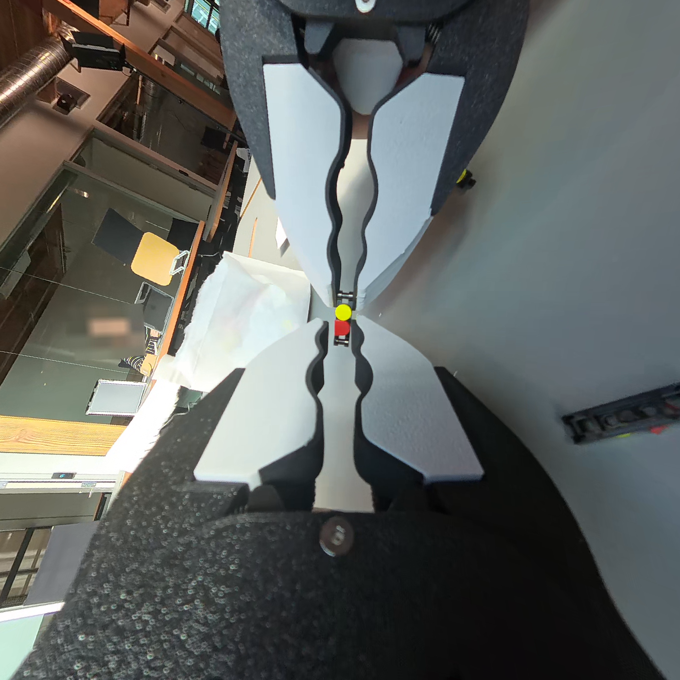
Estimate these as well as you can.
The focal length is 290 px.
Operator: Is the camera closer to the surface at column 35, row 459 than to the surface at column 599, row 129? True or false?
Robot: False.
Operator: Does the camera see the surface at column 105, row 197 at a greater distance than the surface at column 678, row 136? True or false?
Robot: True.
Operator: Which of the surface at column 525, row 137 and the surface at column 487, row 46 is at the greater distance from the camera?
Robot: The surface at column 525, row 137.
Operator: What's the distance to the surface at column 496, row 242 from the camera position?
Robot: 12.6 cm.
